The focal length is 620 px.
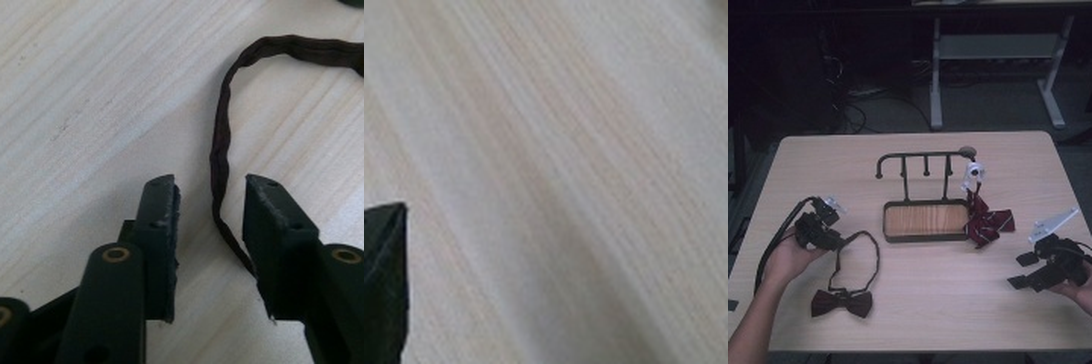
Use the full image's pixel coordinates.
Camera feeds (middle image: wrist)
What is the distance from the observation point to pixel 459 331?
153 mm

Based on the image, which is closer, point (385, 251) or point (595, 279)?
point (385, 251)

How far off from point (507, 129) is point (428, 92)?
0.026 meters

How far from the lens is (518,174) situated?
0.164 metres

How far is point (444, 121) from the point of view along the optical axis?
0.171 meters

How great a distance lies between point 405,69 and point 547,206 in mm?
59

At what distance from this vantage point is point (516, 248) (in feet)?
0.517

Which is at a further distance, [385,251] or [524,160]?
[524,160]

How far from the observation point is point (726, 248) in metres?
0.151

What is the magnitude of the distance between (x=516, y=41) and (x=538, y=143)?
0.106 feet

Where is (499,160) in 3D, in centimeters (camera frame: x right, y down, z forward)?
(-1.3, -0.6, 16.6)

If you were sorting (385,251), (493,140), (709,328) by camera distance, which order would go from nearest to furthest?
1. (385,251)
2. (709,328)
3. (493,140)

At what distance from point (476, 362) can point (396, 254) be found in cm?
6.7

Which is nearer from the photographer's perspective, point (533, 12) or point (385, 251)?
point (385, 251)

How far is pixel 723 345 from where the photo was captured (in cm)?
14.4

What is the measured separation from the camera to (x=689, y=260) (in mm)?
151

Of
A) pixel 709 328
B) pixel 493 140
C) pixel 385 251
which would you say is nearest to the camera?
pixel 385 251

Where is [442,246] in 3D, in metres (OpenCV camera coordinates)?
(-0.027, 0.017, 0.160)

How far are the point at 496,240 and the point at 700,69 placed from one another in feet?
0.230

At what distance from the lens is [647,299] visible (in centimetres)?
14.9

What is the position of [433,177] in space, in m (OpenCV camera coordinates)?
(-0.031, -0.001, 0.166)

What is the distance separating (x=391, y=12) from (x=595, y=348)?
114mm

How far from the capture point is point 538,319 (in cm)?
15.1
